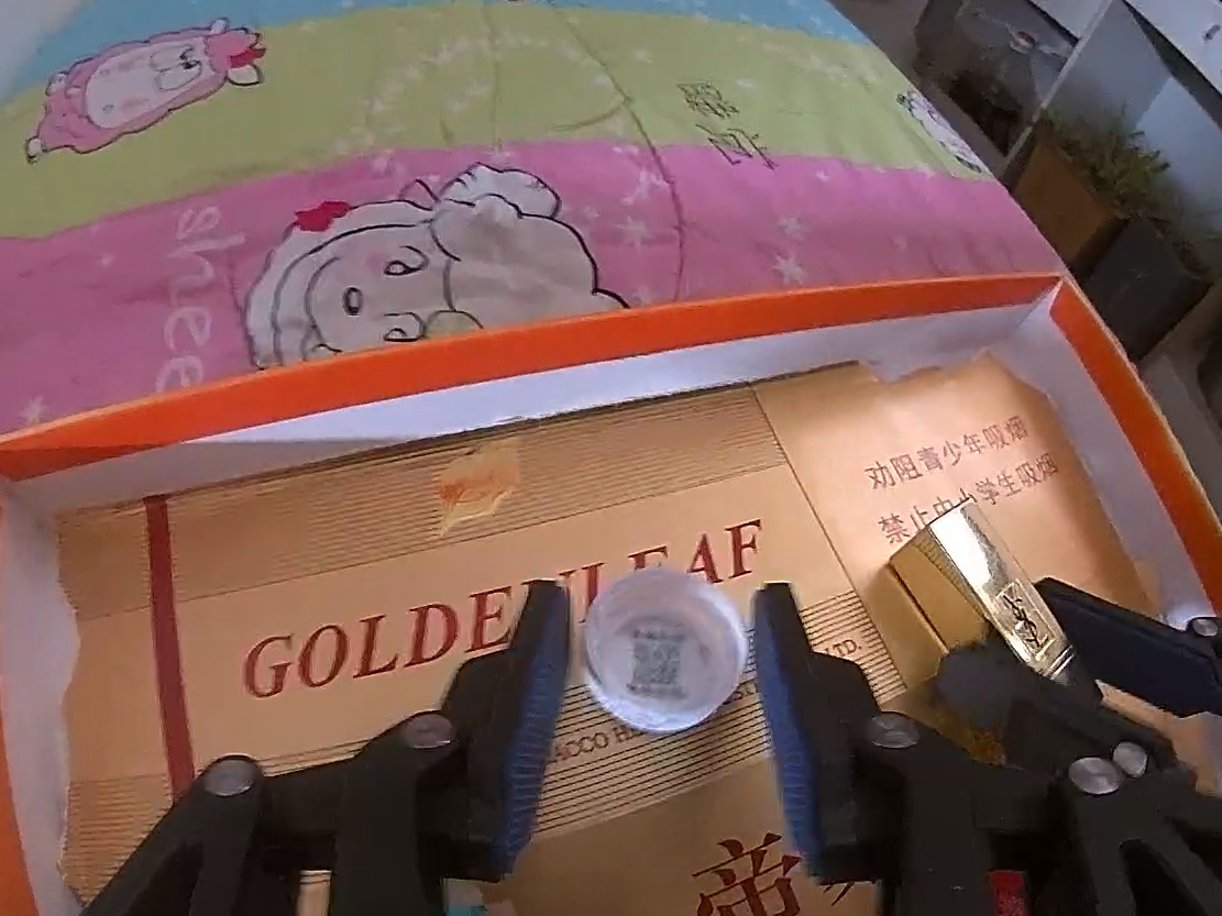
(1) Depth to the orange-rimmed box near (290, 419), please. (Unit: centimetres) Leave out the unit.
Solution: 12
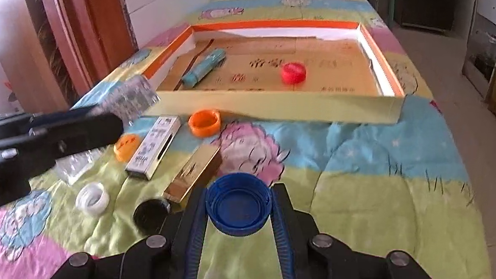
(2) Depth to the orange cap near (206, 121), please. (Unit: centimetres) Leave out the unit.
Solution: 26
